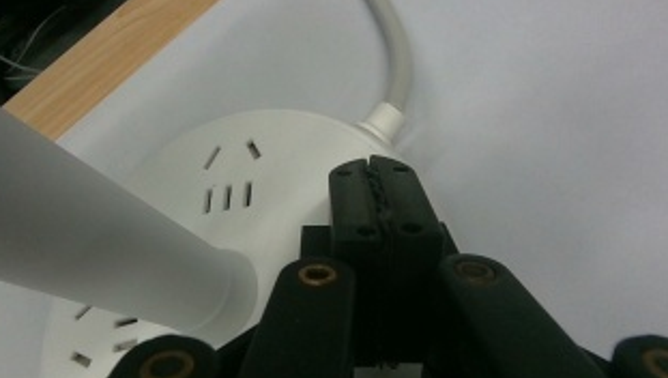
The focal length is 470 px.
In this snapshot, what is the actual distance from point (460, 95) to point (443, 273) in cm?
9.9

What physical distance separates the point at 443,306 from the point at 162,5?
0.886 feet

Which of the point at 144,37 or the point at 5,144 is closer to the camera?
the point at 5,144

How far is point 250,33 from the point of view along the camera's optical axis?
0.205 metres

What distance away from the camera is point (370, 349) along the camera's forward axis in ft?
0.255

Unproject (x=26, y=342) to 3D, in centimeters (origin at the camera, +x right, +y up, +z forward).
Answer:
(-11.7, -5.9, 17.5)

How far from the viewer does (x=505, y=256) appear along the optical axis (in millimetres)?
128

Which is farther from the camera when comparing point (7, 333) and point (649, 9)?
point (7, 333)

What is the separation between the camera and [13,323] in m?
0.181

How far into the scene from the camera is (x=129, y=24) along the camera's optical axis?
279mm

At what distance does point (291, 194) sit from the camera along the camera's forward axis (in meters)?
0.124

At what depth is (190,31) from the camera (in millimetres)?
222

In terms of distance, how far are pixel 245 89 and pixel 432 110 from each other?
79 millimetres

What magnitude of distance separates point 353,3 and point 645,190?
12.5 cm

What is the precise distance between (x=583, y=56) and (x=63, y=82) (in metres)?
0.276

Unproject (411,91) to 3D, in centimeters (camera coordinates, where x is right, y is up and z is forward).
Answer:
(2.7, 3.4, 16.2)

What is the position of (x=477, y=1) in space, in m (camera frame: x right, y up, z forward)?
(0.052, 0.068, 0.169)

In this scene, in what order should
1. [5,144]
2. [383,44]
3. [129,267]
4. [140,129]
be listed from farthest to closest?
[140,129] > [383,44] > [129,267] > [5,144]

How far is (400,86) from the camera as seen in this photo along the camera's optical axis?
0.162 m

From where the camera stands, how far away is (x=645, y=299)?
0.371 ft

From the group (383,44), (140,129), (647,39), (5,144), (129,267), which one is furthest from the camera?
(140,129)

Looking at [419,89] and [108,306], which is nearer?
[108,306]

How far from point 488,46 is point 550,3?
0.025 meters
